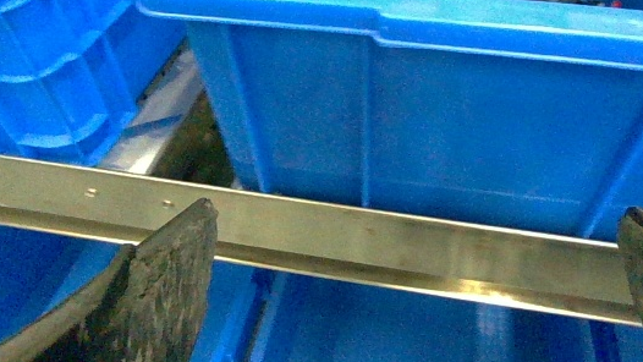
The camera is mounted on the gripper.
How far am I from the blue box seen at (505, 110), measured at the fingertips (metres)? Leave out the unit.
0.141
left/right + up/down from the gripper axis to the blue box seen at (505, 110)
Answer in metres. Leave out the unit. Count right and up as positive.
[0.056, -0.045]
